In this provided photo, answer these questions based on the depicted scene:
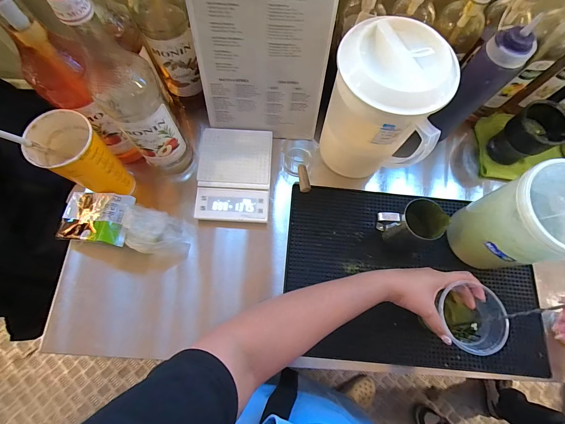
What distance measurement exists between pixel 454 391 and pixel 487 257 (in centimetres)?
101.7

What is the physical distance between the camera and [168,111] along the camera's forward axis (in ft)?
1.378

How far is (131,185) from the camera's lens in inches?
19.79

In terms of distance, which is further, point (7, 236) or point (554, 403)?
point (554, 403)

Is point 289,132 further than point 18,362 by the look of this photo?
No

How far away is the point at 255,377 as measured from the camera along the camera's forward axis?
11.68 inches

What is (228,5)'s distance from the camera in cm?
38.3

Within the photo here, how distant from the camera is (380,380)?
1166 mm

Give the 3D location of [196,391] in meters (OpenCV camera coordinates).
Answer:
(-0.066, 0.138, 0.221)

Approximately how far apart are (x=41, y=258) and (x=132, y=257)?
671 mm

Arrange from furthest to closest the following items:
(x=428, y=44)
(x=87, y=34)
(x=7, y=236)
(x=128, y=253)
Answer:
(x=7, y=236) → (x=128, y=253) → (x=428, y=44) → (x=87, y=34)

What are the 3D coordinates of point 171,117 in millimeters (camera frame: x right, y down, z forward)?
(-169, -143, 435)

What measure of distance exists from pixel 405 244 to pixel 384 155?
0.167 metres

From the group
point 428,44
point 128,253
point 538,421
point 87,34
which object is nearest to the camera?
point 87,34

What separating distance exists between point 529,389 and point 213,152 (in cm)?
154.4

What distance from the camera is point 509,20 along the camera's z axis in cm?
43.4

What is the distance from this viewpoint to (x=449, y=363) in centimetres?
47.3

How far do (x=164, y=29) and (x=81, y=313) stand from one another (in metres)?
1.316

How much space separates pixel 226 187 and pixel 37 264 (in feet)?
2.841

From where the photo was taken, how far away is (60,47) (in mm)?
354

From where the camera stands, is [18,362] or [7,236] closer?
[7,236]

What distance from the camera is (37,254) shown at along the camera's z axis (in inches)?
36.37

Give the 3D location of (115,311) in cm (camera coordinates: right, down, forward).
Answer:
(-82.4, 48.9, 141.5)
